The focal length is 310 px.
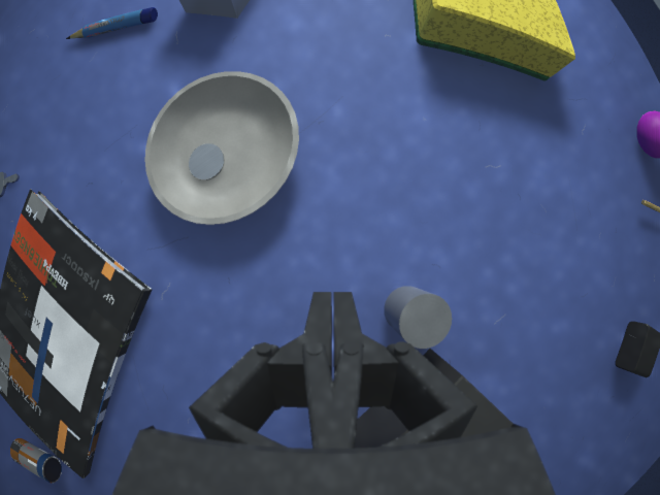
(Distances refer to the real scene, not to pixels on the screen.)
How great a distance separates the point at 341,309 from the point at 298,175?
8.1 centimetres

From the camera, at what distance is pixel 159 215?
156mm

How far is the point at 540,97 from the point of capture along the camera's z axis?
167 millimetres

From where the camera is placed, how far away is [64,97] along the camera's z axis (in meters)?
0.154

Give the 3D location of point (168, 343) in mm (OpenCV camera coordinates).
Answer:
(-92, 55, 156)

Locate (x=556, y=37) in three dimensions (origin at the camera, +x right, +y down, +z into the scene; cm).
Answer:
(14.5, -13.4, 12.9)

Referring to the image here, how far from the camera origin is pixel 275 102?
0.147m

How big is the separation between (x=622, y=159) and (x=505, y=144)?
0.136m

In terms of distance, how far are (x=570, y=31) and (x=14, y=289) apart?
0.500m

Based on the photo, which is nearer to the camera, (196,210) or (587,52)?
(196,210)

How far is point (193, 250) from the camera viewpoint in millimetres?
157

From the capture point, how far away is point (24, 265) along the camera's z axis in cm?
14.1

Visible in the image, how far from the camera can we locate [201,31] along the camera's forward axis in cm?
15.9

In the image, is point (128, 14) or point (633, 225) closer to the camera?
point (128, 14)

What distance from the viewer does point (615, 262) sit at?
16.8cm

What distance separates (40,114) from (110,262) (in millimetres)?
150
